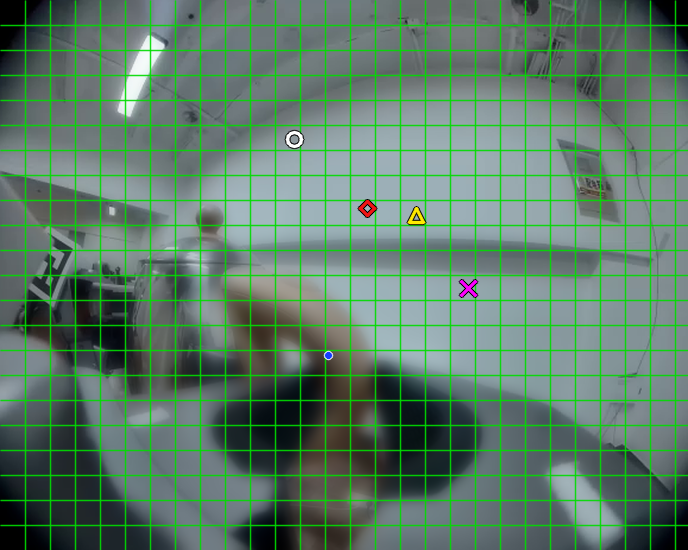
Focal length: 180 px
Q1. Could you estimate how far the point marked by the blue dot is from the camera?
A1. 9.1 centimetres

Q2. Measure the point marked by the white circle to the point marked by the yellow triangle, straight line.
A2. 120.0 centimetres

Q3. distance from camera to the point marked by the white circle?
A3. 125.8 centimetres

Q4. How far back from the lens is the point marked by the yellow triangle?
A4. 85.3 centimetres

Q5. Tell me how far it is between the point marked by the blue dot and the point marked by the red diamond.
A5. 97.9 centimetres

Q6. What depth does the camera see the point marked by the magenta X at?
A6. 85.0 centimetres

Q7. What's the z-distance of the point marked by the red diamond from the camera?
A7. 96.6 centimetres

